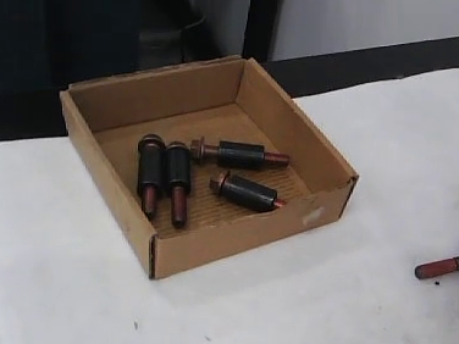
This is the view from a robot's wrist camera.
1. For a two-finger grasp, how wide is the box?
approximately 16.0 cm
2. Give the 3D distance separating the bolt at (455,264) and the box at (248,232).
approximately 14.5 cm
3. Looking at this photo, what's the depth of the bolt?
approximately 41.1 cm
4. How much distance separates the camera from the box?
approximately 38.4 cm
